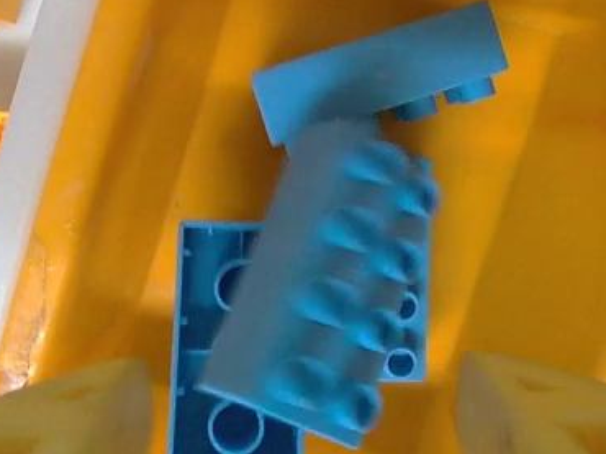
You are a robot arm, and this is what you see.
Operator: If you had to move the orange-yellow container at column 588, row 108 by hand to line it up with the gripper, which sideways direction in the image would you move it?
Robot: Left
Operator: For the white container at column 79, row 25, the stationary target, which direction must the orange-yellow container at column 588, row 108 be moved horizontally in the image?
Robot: Left
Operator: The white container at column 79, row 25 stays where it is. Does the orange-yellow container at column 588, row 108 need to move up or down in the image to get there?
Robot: Up
